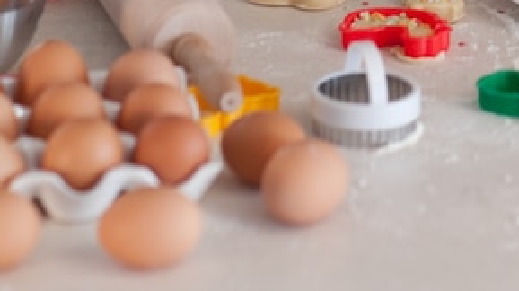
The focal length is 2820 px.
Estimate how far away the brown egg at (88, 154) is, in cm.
155.6
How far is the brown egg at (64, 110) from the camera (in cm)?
160.0
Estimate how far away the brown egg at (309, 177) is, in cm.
155.2
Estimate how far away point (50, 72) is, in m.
1.650
